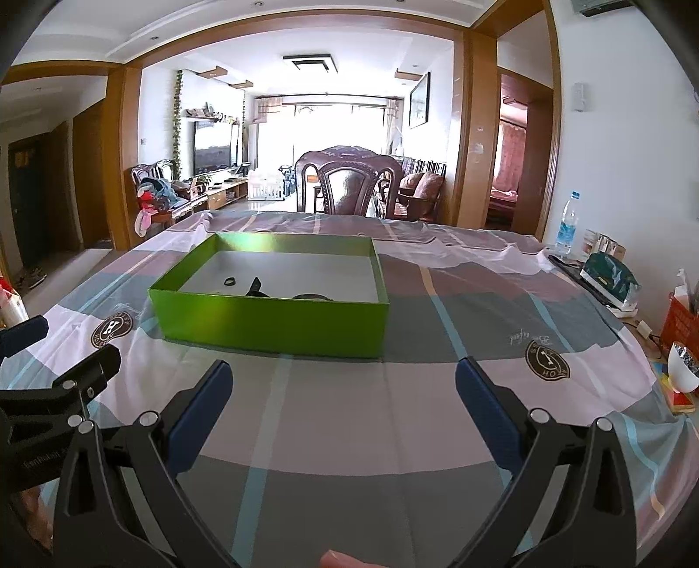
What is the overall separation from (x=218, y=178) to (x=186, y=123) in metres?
1.186

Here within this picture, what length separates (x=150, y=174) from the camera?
2.512m

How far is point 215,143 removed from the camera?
3963mm

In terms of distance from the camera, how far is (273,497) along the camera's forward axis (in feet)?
0.481

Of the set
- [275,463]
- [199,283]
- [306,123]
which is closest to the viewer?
[275,463]

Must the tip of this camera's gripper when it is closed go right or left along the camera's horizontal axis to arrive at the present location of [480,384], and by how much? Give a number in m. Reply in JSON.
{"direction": "right", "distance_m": 0.048}

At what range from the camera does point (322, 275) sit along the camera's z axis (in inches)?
17.41

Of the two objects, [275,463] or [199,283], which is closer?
[275,463]

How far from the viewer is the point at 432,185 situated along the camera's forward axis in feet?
8.106

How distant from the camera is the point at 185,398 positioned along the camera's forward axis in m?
0.075

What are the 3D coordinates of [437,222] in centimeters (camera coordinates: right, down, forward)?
(93.9, -63.5, 260.5)

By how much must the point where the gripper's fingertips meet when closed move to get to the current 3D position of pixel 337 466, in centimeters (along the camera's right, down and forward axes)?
(-0.7, 10.7, 4.7)

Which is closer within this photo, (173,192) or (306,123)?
(173,192)

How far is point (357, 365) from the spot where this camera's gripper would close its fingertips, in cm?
16.0

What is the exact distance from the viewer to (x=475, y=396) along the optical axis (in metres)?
0.087

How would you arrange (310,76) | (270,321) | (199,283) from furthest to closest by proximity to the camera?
(310,76), (199,283), (270,321)

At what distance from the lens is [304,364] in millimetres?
278

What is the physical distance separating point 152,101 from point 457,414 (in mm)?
4116

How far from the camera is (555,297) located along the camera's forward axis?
16.58 inches

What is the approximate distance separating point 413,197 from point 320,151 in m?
1.777

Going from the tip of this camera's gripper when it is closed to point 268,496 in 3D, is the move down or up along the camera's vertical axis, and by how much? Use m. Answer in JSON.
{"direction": "down", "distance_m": 0.120}

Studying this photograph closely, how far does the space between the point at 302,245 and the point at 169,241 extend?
1.383 ft

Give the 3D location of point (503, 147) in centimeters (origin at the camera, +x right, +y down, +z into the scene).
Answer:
(348.8, -301.9, 461.3)

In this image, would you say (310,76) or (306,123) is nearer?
(310,76)

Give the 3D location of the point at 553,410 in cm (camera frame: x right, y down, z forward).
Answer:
(23.2, 14.0, 20.8)

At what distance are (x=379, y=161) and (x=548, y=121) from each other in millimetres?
2678

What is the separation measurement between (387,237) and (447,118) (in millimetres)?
2604
